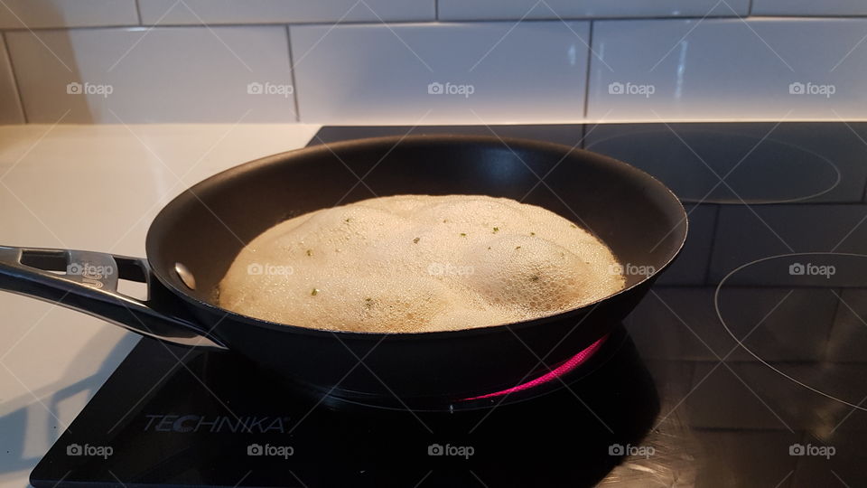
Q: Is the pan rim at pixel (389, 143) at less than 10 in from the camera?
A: No
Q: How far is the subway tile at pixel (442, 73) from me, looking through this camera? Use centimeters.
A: Estimated at 58.9 cm.
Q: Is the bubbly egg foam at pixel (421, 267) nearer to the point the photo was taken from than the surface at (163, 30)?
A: Yes
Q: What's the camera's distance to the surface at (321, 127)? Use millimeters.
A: 607 mm, roughly.
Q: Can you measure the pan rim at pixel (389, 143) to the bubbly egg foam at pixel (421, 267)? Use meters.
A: Roughly 0.117 m in a straight line.
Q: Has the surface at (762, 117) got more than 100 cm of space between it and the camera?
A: No
